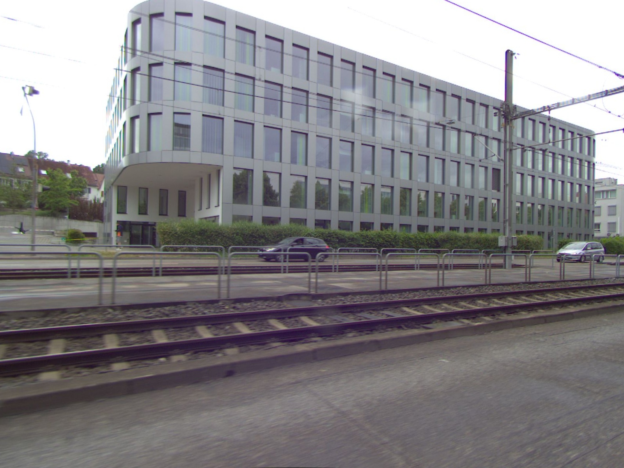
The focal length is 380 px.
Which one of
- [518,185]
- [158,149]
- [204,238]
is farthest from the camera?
[518,185]

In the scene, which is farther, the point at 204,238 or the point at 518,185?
the point at 518,185

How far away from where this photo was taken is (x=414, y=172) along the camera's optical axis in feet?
131

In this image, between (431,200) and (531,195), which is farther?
(531,195)

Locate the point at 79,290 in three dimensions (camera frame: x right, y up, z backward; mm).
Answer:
(-4990, -1165, -8045)

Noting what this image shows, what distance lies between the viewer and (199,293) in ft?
26.7

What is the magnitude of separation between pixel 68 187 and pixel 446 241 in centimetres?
6787

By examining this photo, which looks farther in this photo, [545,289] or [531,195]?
[531,195]

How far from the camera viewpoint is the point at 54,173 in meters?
57.8

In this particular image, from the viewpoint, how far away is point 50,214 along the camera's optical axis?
5529 cm

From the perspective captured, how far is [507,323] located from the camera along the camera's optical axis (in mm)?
6723

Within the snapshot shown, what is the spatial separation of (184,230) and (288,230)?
699cm

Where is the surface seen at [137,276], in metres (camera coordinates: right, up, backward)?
(-5.14, -1.19, -11.05)

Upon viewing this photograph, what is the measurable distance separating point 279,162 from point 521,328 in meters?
26.4

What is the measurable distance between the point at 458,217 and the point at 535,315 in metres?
38.7

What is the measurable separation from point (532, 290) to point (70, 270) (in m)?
14.4

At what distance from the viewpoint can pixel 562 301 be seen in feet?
31.6

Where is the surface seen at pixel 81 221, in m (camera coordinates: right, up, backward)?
(-33.34, 1.74, -54.27)

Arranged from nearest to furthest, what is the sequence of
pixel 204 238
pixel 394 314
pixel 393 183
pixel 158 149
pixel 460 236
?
1. pixel 394 314
2. pixel 204 238
3. pixel 158 149
4. pixel 460 236
5. pixel 393 183

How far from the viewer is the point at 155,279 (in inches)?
412

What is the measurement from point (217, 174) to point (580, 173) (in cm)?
5575

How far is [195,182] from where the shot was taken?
3481 centimetres

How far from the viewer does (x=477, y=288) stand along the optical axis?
11.6 m
